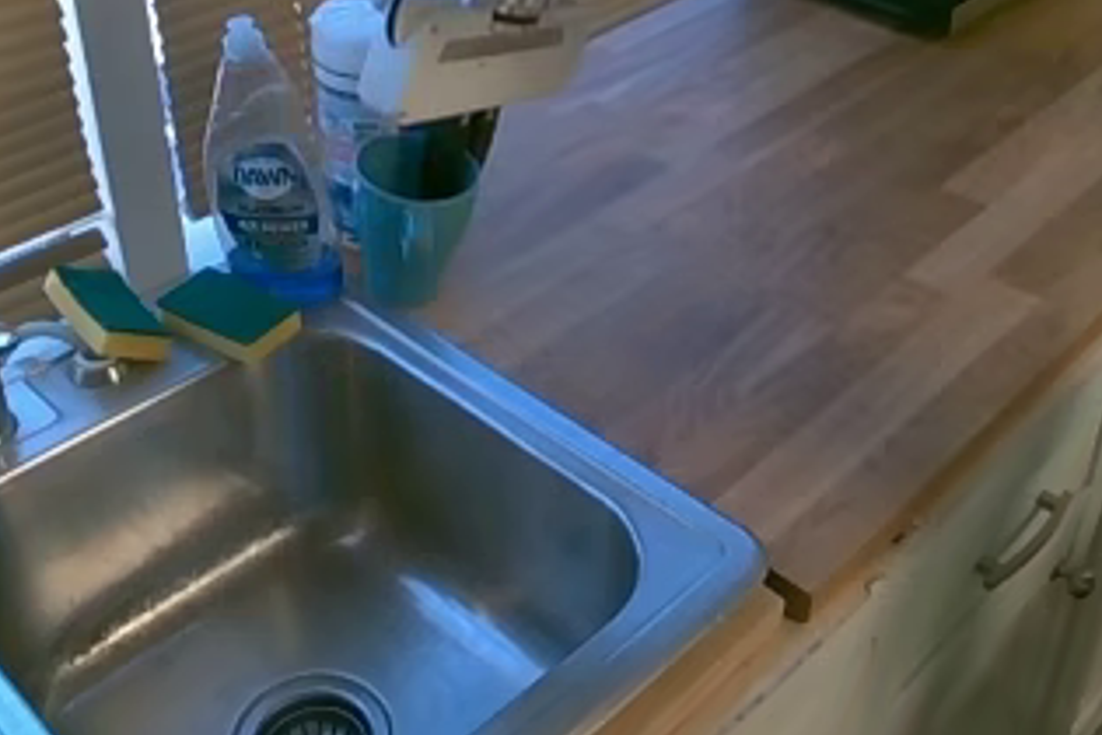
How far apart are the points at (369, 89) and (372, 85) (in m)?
0.004
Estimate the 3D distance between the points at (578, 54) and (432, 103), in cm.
15.7
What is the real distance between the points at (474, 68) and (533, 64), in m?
0.069
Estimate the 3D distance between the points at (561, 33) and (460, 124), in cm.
10.5
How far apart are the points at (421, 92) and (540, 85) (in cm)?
13.4
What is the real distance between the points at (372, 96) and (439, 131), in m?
0.086
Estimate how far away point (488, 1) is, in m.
0.883
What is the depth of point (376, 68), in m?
0.855
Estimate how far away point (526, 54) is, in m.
0.940
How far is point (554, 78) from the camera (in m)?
0.982
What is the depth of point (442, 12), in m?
0.845
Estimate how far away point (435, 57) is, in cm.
85.8
